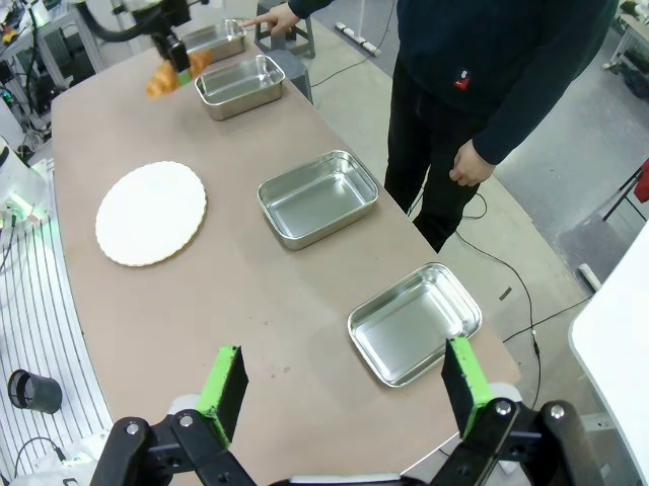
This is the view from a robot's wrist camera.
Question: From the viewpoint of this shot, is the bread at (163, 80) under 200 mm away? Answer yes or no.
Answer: no

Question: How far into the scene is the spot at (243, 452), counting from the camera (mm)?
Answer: It's 461 mm away.

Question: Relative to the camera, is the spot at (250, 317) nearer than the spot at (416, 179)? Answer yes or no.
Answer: yes

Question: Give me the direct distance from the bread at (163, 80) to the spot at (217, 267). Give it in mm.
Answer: Roughly 347 mm.

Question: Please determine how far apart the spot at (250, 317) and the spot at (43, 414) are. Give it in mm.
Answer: 558 mm or so.

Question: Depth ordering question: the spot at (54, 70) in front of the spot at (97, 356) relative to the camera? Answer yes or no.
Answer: no

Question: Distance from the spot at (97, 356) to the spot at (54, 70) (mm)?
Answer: approx 1987 mm

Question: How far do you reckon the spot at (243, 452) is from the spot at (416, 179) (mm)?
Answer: Straight line: 1003 mm.

